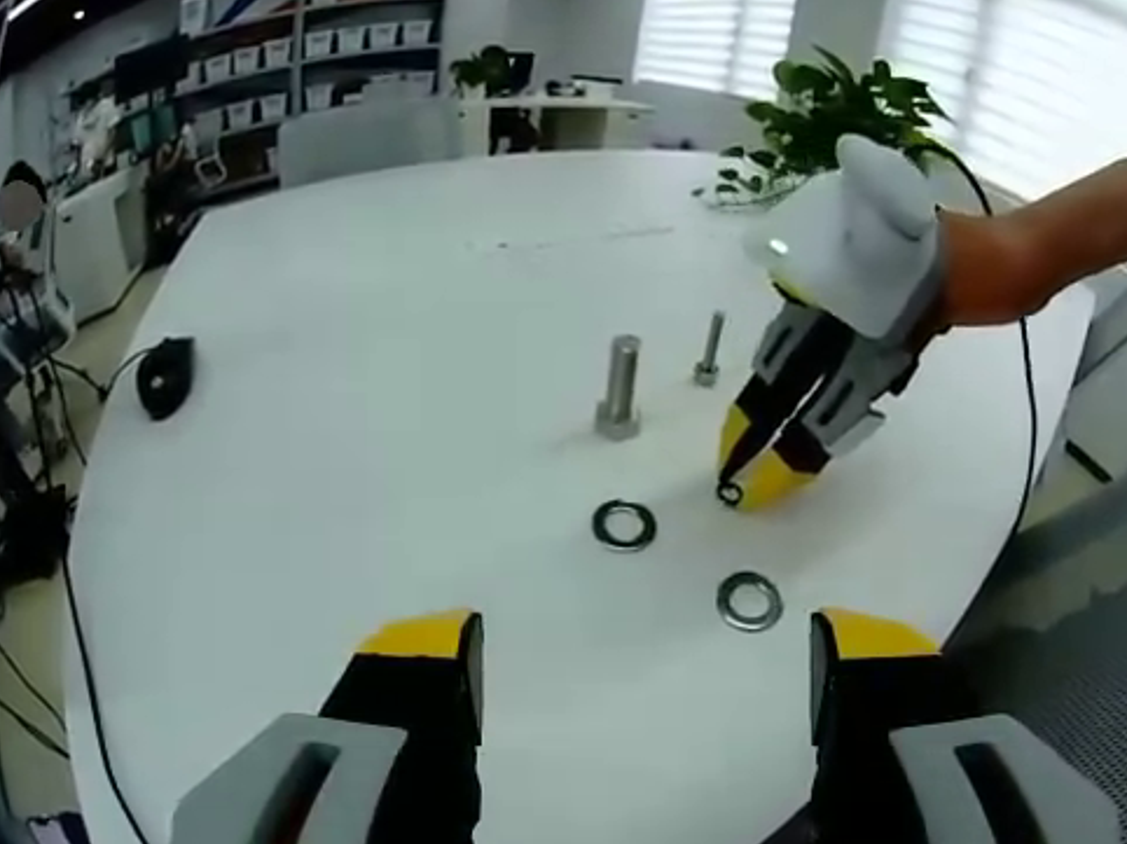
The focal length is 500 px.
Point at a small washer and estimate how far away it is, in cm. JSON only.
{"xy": [641, 513], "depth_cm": 28.0}
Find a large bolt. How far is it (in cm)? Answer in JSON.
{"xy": [616, 412], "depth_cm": 32.2}
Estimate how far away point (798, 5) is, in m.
2.296
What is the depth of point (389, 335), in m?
0.394
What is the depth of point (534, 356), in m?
0.395
